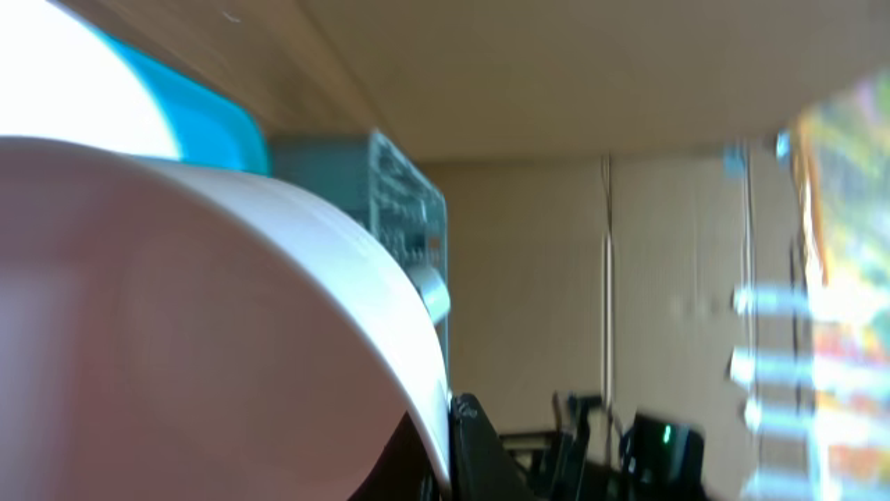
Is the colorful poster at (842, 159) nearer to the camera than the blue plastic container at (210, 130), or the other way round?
blue plastic container
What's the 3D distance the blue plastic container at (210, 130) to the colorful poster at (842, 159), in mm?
1256
